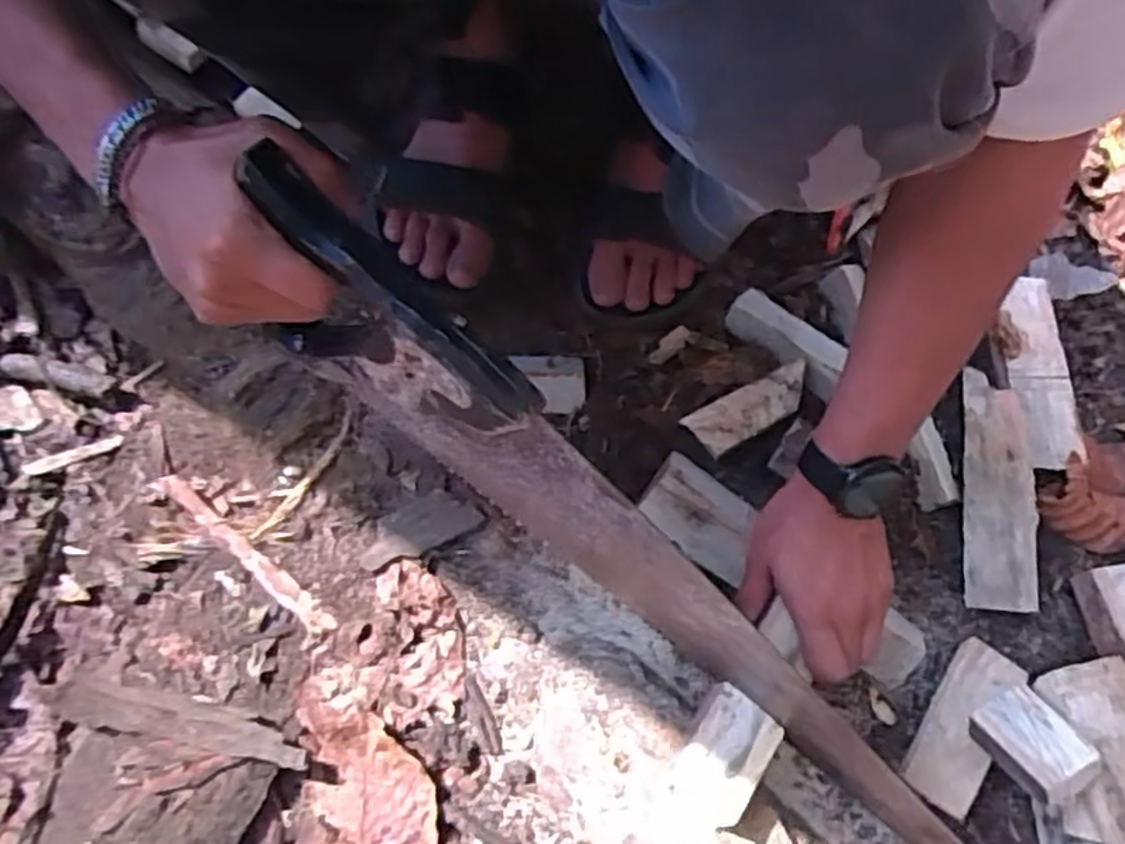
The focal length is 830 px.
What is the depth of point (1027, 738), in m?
0.497
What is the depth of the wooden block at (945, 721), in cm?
54.0
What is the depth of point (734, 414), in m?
0.593
